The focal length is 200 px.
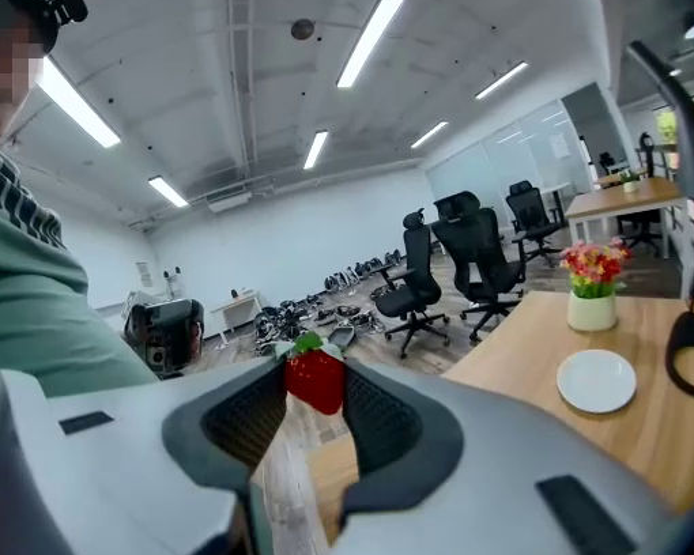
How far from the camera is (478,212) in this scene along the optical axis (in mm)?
1273

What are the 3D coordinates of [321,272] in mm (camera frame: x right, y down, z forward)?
(-632, -118, 5168)

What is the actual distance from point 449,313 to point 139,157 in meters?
4.650

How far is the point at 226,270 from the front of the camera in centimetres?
434.8

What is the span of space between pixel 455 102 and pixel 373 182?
3.172 m

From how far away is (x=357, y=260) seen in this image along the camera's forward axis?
5.498m

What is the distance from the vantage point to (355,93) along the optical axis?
3.039 metres

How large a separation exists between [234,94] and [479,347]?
327.2 centimetres

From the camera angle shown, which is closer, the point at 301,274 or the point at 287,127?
the point at 287,127

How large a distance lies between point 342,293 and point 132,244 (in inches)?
187.34

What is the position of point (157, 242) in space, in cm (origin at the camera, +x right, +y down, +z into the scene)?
(-453.0, -77.1, 366.3)

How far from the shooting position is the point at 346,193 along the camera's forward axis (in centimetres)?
541.8

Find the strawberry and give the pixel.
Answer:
(315, 381)

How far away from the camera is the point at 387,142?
17.394 ft

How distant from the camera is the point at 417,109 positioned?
4.323m

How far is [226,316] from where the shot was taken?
4.384 m

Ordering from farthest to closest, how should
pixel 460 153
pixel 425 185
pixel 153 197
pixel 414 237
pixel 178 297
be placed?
pixel 425 185 → pixel 460 153 → pixel 178 297 → pixel 153 197 → pixel 414 237

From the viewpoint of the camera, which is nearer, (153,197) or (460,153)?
(153,197)
